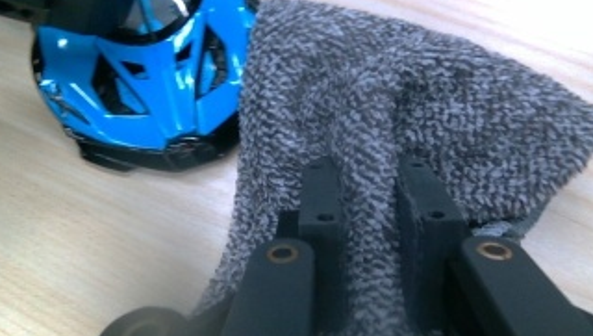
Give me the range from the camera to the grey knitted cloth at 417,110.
Estimated at 8.9 cm.

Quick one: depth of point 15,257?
Looks like 12.1 cm.

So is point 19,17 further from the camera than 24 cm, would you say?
no

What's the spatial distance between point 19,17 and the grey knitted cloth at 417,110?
I'd say 9.6 cm.

